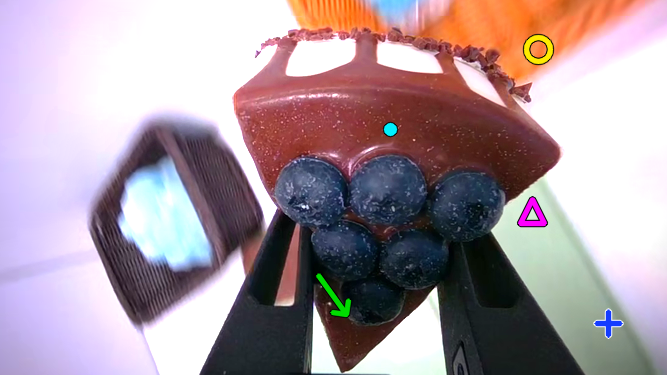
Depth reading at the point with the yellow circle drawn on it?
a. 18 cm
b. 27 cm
b
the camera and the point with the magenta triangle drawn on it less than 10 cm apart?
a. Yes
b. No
b
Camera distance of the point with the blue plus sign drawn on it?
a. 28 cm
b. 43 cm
a
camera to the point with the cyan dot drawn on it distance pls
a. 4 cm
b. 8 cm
b
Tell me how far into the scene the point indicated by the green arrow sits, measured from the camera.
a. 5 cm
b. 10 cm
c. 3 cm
b
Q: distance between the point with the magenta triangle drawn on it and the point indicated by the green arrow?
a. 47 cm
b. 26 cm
b
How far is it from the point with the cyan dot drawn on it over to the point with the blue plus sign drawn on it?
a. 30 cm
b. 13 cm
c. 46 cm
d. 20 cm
a
